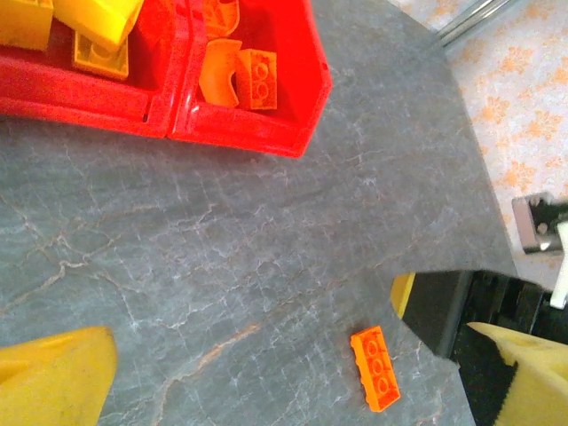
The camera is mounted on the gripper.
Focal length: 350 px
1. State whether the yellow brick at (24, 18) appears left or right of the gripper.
Left.
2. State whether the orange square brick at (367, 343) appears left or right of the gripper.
Right.
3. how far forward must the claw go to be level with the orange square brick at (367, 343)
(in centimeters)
About 15.8 cm.
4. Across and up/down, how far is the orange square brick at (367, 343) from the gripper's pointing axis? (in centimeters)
Right 7.4 cm, down 16.4 cm.
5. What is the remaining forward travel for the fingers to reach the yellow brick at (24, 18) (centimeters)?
About 15.3 cm.
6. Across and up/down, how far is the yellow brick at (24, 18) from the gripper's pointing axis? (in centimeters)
Left 14.8 cm, up 8.6 cm.
